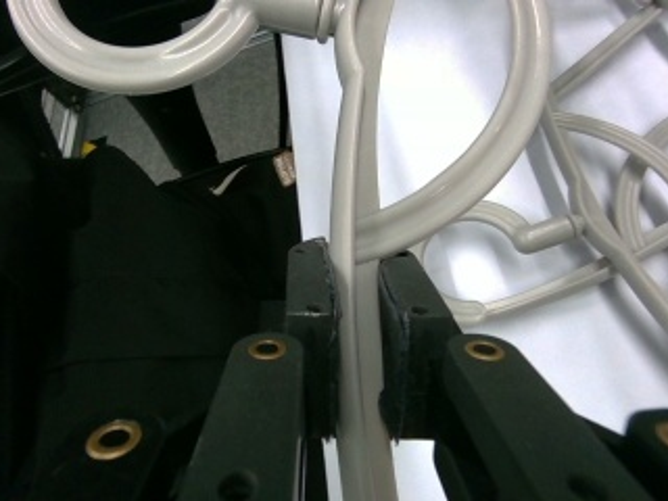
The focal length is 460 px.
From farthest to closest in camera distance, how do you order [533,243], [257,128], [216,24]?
[257,128] → [533,243] → [216,24]

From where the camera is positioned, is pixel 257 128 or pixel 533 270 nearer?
pixel 533 270

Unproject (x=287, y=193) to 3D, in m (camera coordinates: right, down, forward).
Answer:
(-0.041, -0.049, 0.390)

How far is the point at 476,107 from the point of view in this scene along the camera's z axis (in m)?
0.276

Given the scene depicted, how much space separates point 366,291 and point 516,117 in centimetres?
5.4

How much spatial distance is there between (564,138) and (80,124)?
5.349 feet

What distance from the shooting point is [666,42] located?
262 millimetres

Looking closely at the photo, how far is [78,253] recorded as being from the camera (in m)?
0.317

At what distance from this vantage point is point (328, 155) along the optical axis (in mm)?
288

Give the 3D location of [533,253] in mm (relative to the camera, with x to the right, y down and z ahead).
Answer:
(99, 2, 231)

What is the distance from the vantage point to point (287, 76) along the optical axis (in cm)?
32.9

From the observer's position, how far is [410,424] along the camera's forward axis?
0.256 feet

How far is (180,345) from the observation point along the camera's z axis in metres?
0.297

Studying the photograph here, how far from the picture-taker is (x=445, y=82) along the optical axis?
0.949ft

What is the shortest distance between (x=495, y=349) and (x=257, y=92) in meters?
1.363

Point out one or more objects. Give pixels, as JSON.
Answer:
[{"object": "thin upright hanger stem", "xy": [349, 199]}]

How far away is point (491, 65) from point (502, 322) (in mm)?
163

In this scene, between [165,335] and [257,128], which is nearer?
[165,335]
